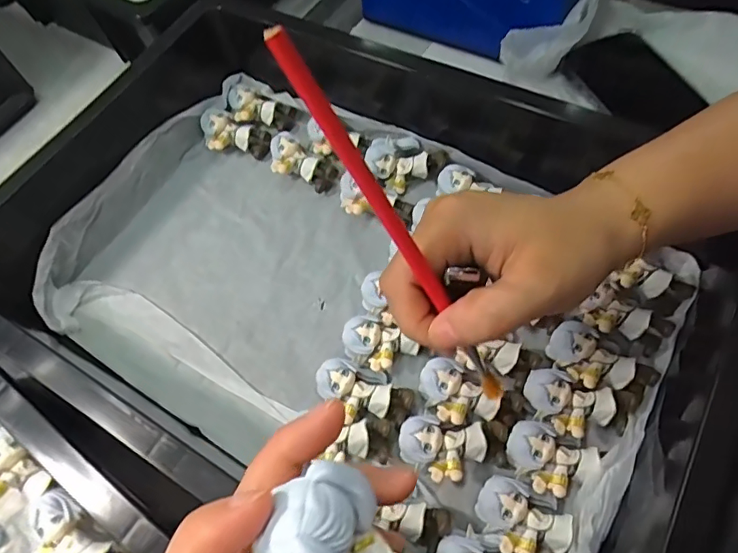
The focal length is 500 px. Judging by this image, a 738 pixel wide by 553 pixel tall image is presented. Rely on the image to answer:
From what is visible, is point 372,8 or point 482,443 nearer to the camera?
point 482,443

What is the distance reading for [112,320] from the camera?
375mm

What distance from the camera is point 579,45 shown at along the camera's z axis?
423mm

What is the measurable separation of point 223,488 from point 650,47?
48.8 centimetres

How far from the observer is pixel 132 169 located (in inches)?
15.50

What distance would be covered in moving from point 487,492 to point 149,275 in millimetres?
292

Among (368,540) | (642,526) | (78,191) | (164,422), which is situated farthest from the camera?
(78,191)

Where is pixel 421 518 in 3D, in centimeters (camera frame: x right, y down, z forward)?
(2.9, 13.4, 27.9)

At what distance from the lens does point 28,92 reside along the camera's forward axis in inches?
19.11

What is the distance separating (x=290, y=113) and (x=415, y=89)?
0.111m

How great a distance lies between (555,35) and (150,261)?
1.195 ft

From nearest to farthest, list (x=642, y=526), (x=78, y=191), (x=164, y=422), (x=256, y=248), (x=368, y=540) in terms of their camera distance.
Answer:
(x=368, y=540) → (x=642, y=526) → (x=164, y=422) → (x=256, y=248) → (x=78, y=191)

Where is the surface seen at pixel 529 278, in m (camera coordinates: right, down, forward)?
(0.058, 0.001, 0.184)

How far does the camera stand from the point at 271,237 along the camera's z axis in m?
0.403

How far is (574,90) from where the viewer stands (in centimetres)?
44.2

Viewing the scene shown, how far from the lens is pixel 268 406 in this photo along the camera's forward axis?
0.336m

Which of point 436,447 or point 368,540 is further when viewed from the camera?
point 436,447

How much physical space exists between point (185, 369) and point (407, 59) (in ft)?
0.873

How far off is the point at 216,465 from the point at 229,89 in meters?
0.311

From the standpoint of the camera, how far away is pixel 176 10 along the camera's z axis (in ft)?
1.469

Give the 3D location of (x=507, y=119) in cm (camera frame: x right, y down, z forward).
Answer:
(11.1, -12.6, 40.3)

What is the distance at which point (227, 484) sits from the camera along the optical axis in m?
0.310

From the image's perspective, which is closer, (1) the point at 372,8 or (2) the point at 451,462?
(2) the point at 451,462
